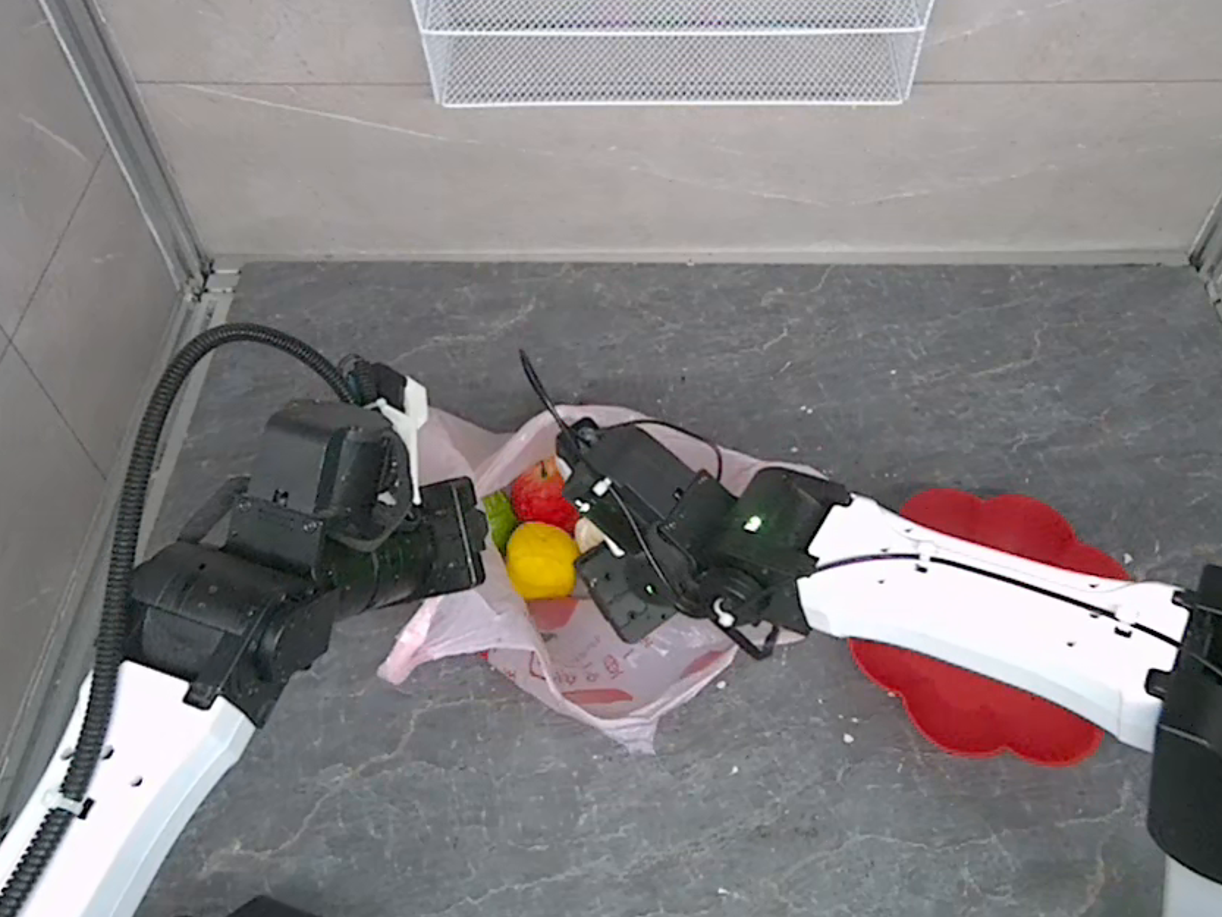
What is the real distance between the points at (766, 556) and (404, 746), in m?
0.466
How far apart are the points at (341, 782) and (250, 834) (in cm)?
7.5
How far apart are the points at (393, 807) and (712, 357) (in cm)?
53.9
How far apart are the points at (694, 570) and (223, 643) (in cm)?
25.5
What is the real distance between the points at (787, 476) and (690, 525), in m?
0.065
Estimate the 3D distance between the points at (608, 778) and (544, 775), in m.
0.051
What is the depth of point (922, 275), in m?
1.227
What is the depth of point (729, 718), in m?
0.897
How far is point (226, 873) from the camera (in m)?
0.820
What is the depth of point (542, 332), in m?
1.171
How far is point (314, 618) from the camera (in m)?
0.516
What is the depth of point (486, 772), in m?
0.869
